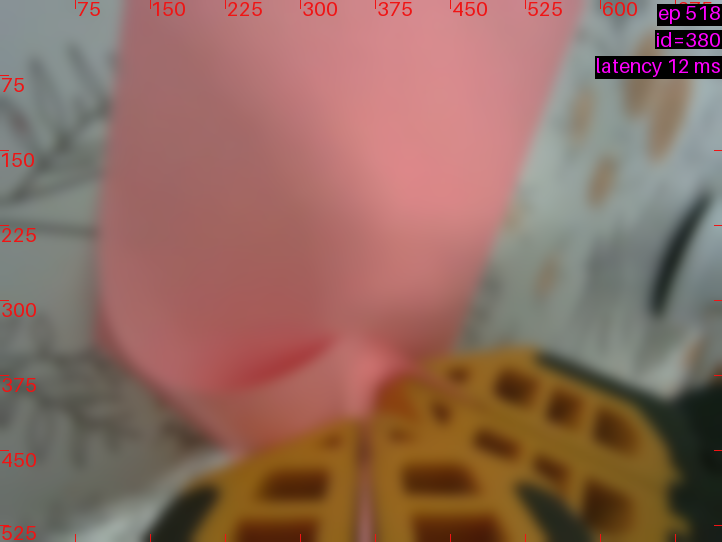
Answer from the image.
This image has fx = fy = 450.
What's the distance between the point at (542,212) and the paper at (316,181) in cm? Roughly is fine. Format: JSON {"answer_cm": 9}
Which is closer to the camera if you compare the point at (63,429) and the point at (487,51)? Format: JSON {"answer": "point at (63,429)"}
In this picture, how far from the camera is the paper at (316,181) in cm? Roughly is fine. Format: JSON {"answer_cm": 8}
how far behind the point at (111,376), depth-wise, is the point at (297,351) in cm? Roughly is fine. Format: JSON {"answer_cm": 2}
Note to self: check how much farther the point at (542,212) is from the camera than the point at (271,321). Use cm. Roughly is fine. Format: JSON {"answer_cm": 6}
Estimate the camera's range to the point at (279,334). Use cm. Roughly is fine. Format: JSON {"answer_cm": 9}
